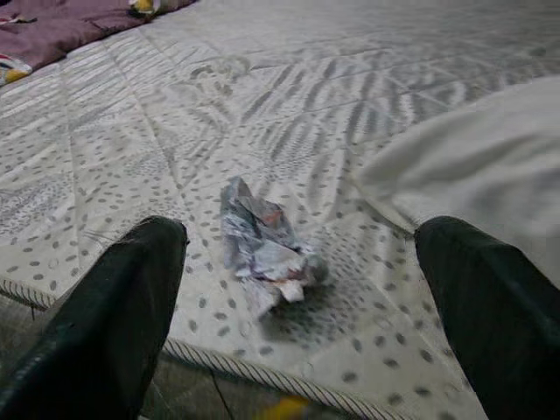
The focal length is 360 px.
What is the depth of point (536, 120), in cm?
22.4
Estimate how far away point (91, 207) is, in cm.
34.8
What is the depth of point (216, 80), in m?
0.598
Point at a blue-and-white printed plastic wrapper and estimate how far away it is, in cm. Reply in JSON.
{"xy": [275, 266], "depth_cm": 24.8}
